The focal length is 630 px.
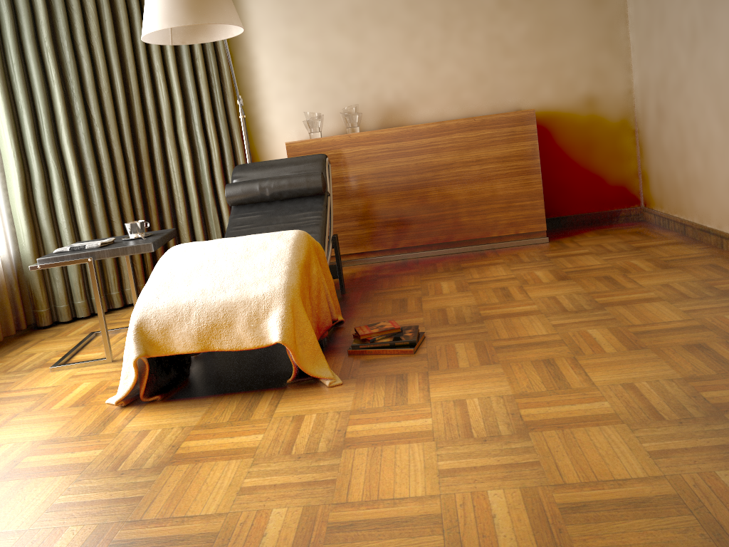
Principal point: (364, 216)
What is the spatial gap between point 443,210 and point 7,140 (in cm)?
267

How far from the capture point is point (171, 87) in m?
4.21

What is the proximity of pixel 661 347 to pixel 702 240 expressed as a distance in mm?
1779

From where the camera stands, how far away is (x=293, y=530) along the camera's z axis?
4.72ft

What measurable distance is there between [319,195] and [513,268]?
120cm

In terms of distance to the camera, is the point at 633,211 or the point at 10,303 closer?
the point at 10,303

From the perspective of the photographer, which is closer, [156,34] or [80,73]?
[156,34]

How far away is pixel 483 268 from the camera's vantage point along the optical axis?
12.2 feet

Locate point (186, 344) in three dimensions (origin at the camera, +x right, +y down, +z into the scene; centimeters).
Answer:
(-63, 45, 224)

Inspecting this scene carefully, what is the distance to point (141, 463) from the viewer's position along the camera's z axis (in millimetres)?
1861

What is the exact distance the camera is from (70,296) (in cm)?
380

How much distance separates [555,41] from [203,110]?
8.29ft

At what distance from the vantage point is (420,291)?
340cm

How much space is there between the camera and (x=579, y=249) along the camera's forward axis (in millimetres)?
3898

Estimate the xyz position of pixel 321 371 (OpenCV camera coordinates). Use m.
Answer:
(-0.16, 0.56, 2.27)

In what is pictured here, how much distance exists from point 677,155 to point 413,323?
2.18 meters

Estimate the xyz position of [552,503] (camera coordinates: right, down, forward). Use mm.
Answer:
(422, 641, 1409)

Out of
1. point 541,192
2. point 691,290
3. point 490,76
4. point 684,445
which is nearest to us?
point 684,445

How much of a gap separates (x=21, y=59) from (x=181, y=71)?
0.97 metres

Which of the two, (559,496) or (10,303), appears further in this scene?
(10,303)

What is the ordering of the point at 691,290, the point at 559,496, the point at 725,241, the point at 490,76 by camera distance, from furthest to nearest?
the point at 490,76, the point at 725,241, the point at 691,290, the point at 559,496

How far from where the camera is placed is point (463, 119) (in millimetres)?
4154

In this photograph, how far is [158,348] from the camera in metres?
2.26
